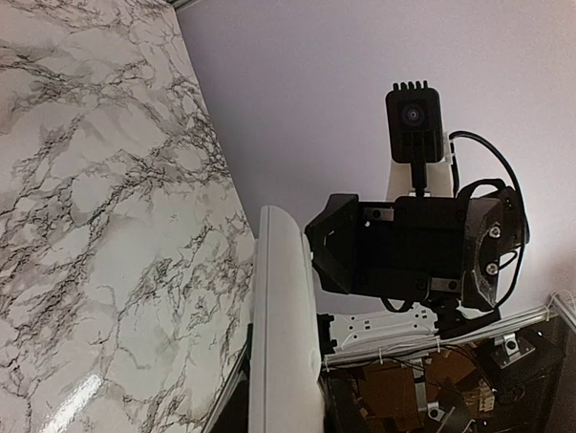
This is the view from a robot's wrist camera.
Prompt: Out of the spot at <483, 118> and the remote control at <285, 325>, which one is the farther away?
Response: The spot at <483, 118>

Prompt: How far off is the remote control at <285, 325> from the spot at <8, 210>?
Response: 11.0 inches

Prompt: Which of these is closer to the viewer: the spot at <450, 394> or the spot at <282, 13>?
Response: The spot at <282, 13>

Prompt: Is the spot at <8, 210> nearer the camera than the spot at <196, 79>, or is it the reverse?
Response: The spot at <8, 210>

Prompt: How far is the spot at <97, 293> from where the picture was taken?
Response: 11.4 inches

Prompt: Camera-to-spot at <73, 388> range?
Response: 8.7 inches

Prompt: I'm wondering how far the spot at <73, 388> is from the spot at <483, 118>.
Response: 32.1 inches

